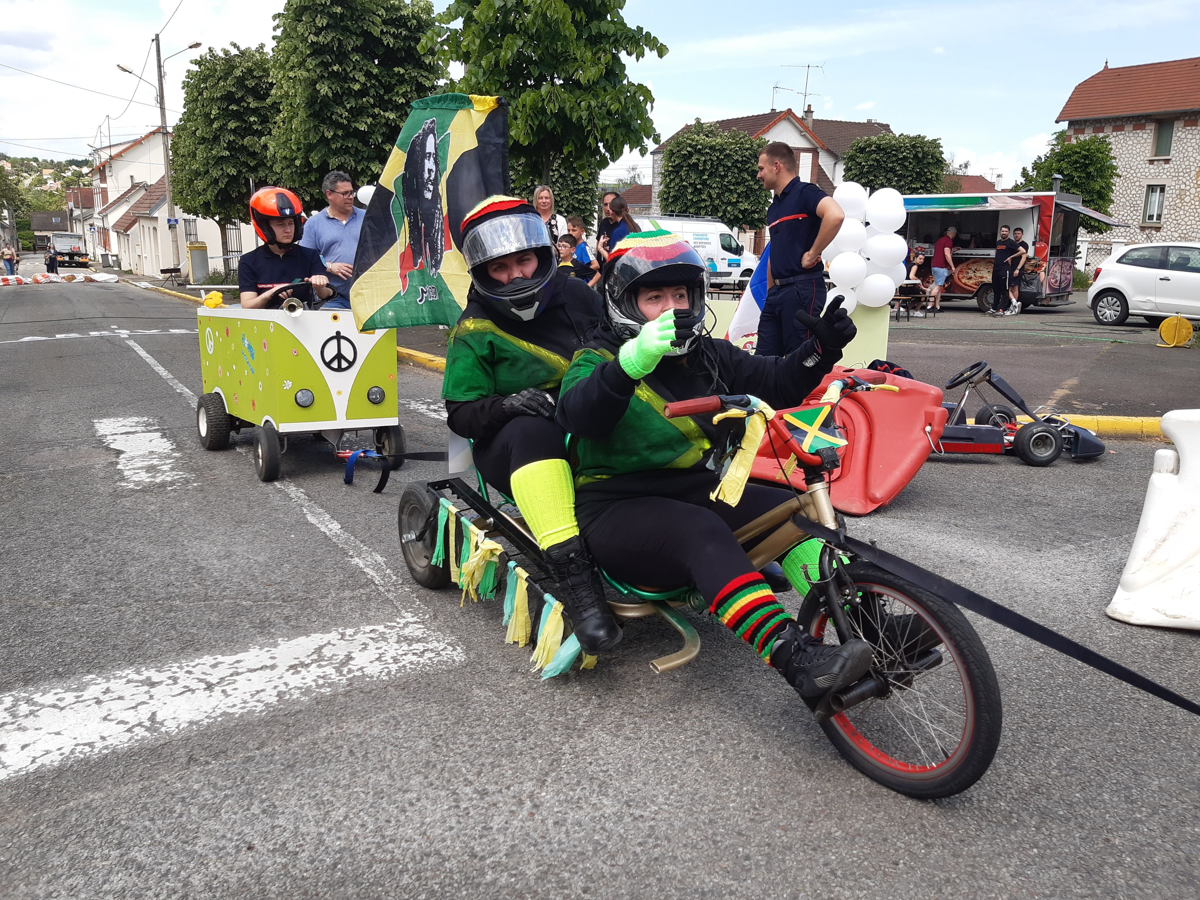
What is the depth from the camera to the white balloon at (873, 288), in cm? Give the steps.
Edges: (854, 290), (895, 290)
Physical span parallel to the image plane ≈ 33.2 cm
Span in pixels = 895 - 854 = 41 px
Focal length ≈ 900 px
Distance = focal length · physical span / span in pixels = 900 · 33.2 / 41 = 728.8 cm
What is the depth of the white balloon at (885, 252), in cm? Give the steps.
Edges: (863, 250), (907, 250)
Physical span parallel to the image plane ≈ 38.4 cm
Span in pixels = 907 - 863 = 44 px
Distance = focal length · physical span / span in pixels = 900 · 38.4 / 44 = 785.5 cm
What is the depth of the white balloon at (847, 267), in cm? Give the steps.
Edges: (828, 269), (867, 269)
Physical span parallel to the image plane ≈ 30.6 cm
Span in pixels = 867 - 828 = 39 px
Distance = focal length · physical span / span in pixels = 900 · 30.6 / 39 = 706.2 cm
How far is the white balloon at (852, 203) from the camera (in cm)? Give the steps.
Edges: (850, 181), (850, 218)
Physical span parallel to the image plane ≈ 32.5 cm
Span in pixels = 218 - 181 = 37 px
Distance = focal length · physical span / span in pixels = 900 · 32.5 / 37 = 790.5 cm
